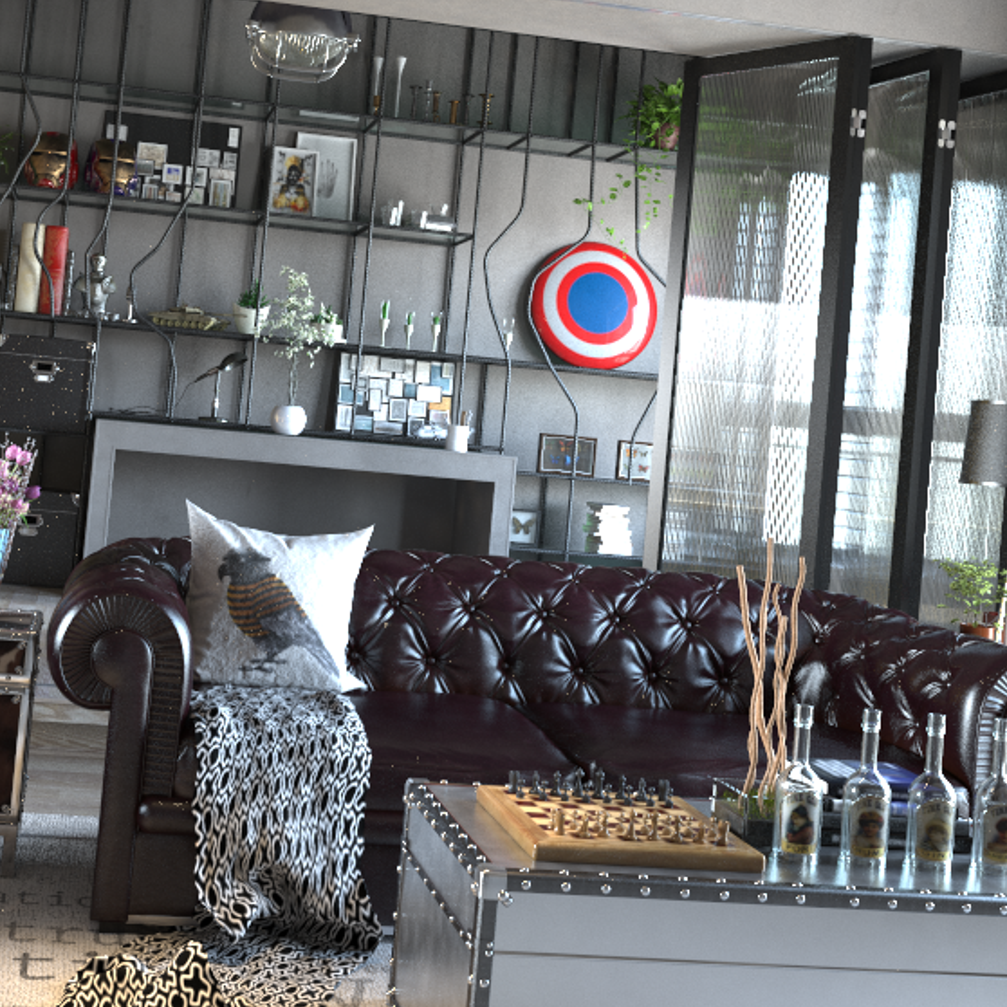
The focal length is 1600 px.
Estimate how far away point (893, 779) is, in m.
3.25
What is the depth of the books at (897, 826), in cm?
325.4
